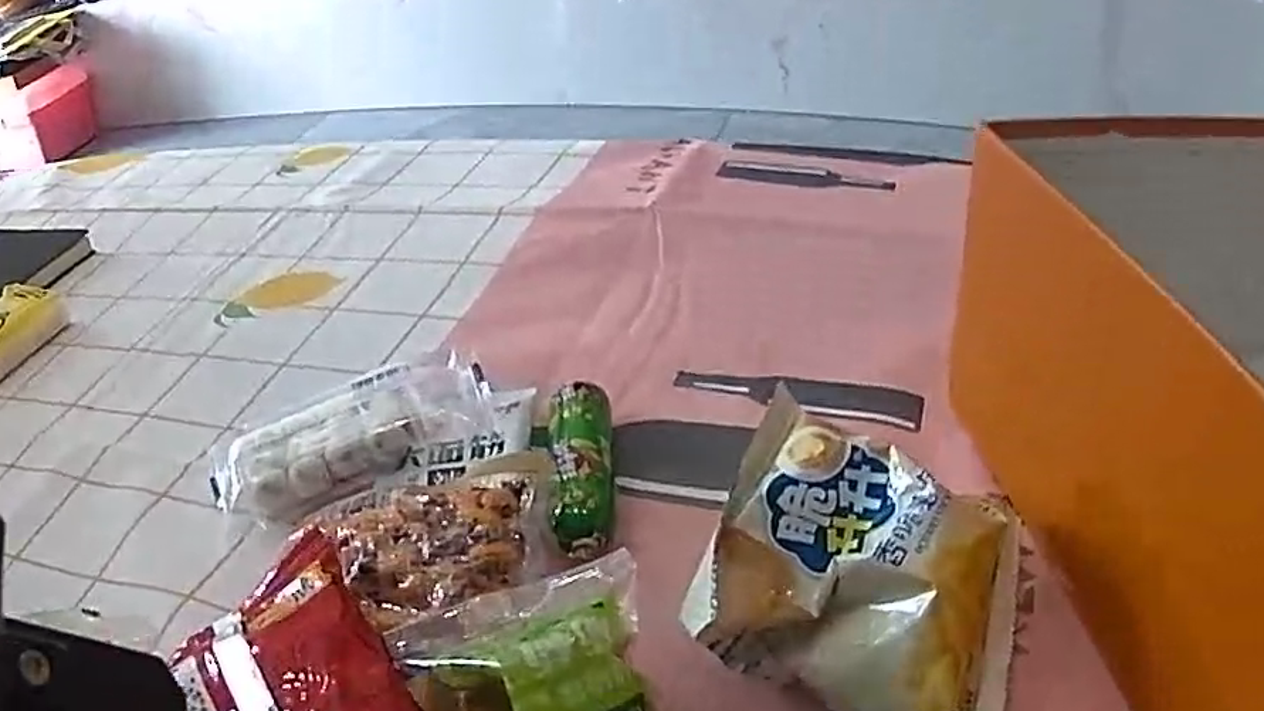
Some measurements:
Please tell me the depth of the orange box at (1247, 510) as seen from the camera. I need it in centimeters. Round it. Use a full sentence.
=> The estimated depth of the orange box at (1247, 510) from the camera is 22 cm.
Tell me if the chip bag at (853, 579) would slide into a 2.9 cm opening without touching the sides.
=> No.
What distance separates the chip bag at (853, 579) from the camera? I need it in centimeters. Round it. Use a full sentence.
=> In camera coordinates, the chip bag at (853, 579) has a depth of 29 cm.
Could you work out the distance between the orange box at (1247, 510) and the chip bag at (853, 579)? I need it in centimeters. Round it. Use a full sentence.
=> A straight line from the orange box at (1247, 510) to the chip bag at (853, 579) would be 11 cm long.
